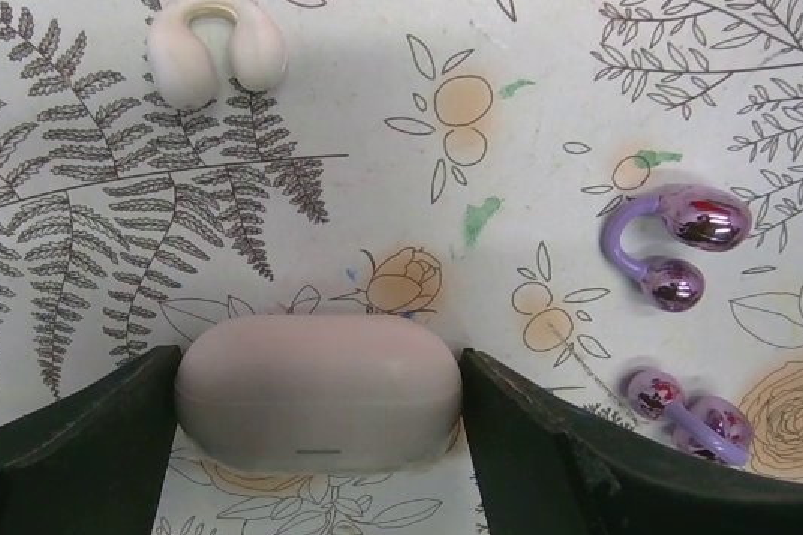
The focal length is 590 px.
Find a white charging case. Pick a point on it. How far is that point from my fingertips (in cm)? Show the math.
Where the fingertips would meet: at (319, 364), depth ≈ 14.9 cm
White charging case: at (279, 393), depth ≈ 12.9 cm
Ahead = object depth - fingertip depth = 12.9 - 14.9 = -2.0 cm
Right of the fingertips ≈ -0.9 cm
Down from the fingertips ≈ 0.4 cm
Total distance = sqrt(ahead^2 + right^2 + down^2) = sqrt((-2.0)^2 + (-0.9)^2 + 0.4^2) = 2.2 cm
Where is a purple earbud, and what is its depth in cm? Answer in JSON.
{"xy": [712, 429], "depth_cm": 13.2}
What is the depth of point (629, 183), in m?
0.135
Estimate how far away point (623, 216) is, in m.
0.134
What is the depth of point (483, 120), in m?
0.131
